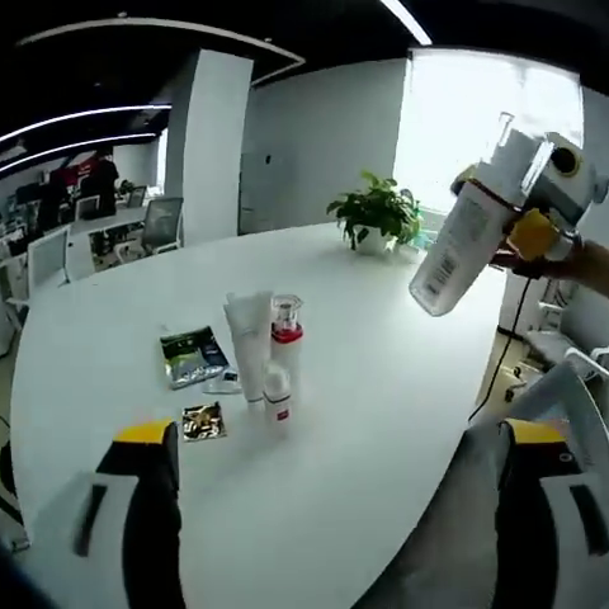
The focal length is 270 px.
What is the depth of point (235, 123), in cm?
231.8
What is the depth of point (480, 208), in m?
0.106
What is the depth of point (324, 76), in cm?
233.4
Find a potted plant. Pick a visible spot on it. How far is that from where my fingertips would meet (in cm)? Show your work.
Where the fingertips would meet: pixel (335, 407), depth: about 12.4 cm
Potted plant: pixel (377, 215), depth: about 101.9 cm
Forward = object depth - fingertip depth = 101.9 - 12.4 = 89.5 cm
Right of the fingertips: about 14.8 cm
Down from the fingertips: about -40.5 cm
Straight-line distance = sqrt(forward^2 + right^2 + down^2) = sqrt(89.5^2 + 14.8^2 + (-40.5)^2) = 99.3 cm
